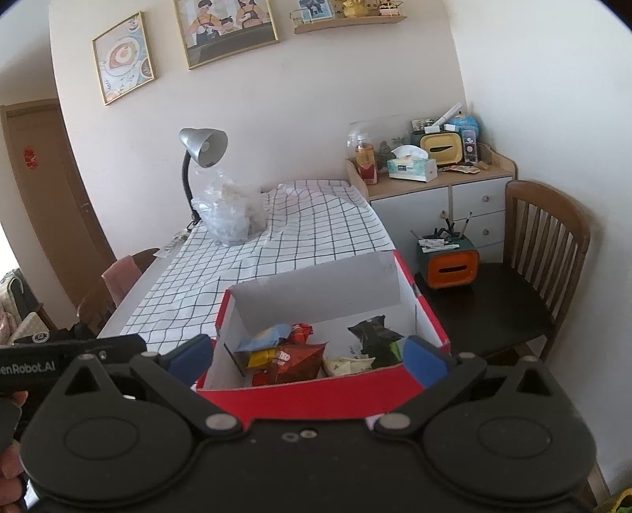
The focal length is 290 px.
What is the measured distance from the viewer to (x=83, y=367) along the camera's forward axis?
0.06m

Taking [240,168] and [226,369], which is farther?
[240,168]

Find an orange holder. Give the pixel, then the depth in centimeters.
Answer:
[450,264], 86.9 centimeters

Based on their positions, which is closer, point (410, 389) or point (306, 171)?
point (410, 389)

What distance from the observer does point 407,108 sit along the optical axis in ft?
3.53

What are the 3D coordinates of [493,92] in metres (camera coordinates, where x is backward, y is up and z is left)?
(-0.820, 0.685, -0.710)

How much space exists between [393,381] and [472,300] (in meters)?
0.76

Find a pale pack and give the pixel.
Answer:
(348, 364)

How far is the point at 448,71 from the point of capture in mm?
979

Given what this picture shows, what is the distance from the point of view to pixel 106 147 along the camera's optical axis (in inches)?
42.28

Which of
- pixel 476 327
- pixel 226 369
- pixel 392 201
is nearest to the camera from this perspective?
pixel 226 369

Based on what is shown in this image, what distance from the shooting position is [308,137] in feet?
3.74

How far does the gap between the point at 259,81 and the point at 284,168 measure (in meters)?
0.40

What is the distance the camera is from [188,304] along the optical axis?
0.66m

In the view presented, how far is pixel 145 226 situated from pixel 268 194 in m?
0.66

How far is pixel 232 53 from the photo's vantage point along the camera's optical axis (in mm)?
922

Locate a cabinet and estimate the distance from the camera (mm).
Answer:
[442, 197], 922 mm

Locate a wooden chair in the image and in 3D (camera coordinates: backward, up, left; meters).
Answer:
(545, 253), at (-0.764, 0.054, -0.800)

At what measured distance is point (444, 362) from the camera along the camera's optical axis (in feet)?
0.28

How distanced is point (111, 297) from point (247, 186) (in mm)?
686

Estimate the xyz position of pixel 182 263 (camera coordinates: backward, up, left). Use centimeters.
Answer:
(-90.1, 1.7, 41.8)
